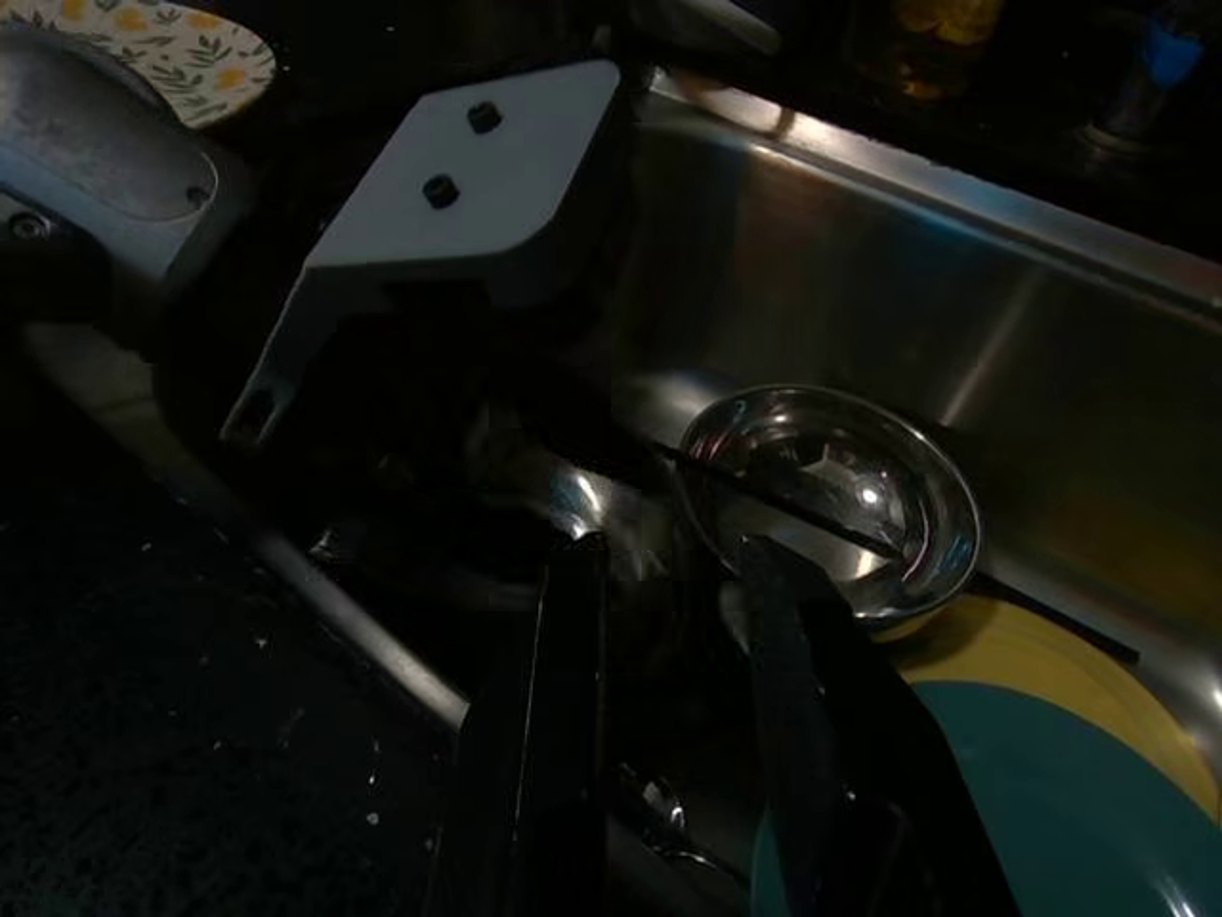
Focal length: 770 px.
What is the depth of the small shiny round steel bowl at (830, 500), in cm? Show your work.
Physical size ≈ 16.8 cm
Edges: (686, 436), (974, 564)
Size in the image = √((974 - 686)² + (564 - 436)²) = 315 px
Distance from the camera = focal length · physical size / size in the image = 770 · 16.8 / 315 = 41.1 cm
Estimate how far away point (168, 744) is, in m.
0.130
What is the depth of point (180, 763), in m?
0.129
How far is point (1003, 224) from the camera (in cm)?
39.5
